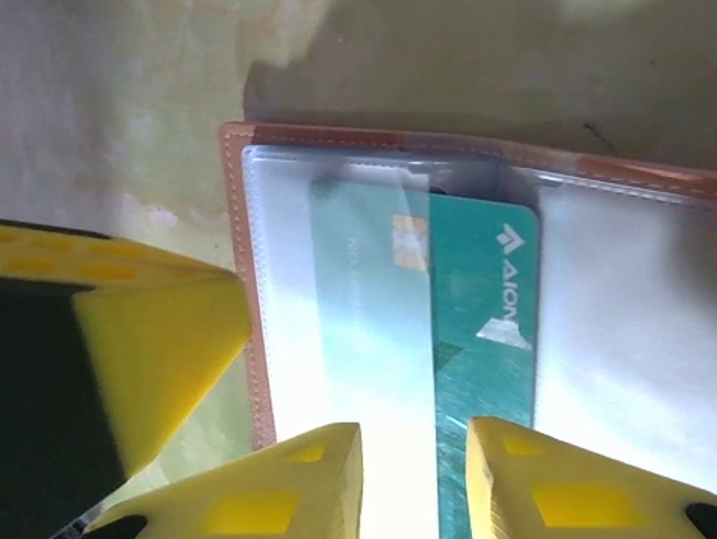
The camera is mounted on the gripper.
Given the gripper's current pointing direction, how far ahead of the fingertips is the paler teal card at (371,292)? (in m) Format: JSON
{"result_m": 0.040}
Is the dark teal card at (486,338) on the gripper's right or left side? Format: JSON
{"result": "right"}
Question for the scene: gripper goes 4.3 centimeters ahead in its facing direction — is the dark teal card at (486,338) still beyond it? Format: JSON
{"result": false}
